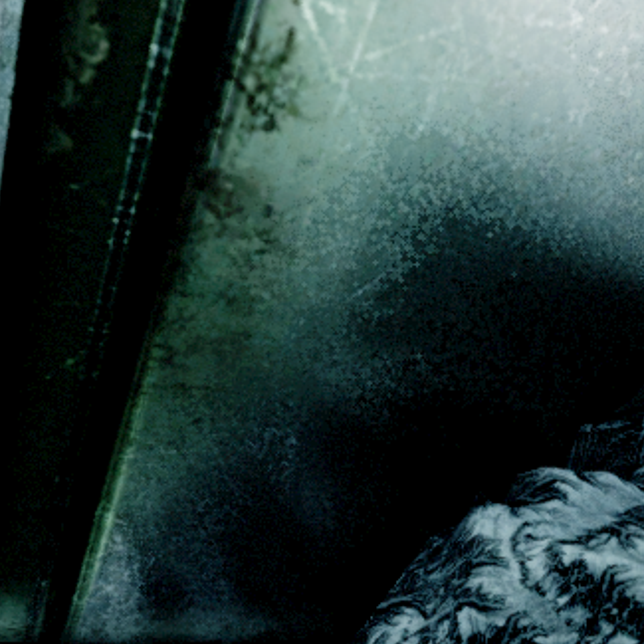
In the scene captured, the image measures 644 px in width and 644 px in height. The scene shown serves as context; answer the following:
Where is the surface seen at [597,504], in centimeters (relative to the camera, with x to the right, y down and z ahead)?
(42, 28, 96)

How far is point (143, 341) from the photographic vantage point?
0.93 m

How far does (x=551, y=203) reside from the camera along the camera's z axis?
93 cm

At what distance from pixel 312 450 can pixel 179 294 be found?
0.40m

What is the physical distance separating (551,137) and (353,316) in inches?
15.1

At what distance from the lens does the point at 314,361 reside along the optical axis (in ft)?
3.34

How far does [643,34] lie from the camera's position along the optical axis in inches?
31.7

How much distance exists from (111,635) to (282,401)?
687 millimetres

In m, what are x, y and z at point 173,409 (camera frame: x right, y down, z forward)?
(-0.23, 0.14, 1.02)

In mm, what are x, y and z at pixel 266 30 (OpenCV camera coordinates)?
(-63, -334, 717)

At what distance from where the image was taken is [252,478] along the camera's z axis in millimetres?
1146

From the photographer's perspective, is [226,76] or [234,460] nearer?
[226,76]

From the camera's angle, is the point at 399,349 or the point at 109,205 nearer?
the point at 109,205

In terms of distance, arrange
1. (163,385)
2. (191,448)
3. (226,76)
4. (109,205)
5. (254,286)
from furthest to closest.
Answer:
1. (191,448)
2. (163,385)
3. (254,286)
4. (109,205)
5. (226,76)

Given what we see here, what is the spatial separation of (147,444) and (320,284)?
15.6 inches

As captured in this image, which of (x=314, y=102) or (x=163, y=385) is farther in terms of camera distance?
(x=163, y=385)

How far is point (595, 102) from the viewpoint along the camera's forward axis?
0.85 m

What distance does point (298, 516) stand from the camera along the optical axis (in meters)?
1.23

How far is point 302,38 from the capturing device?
0.73 m

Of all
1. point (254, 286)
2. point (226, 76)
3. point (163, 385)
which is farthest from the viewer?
point (163, 385)

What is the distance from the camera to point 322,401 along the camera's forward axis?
1070 mm

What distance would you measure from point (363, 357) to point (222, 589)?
628 mm

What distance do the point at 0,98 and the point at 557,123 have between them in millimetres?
699
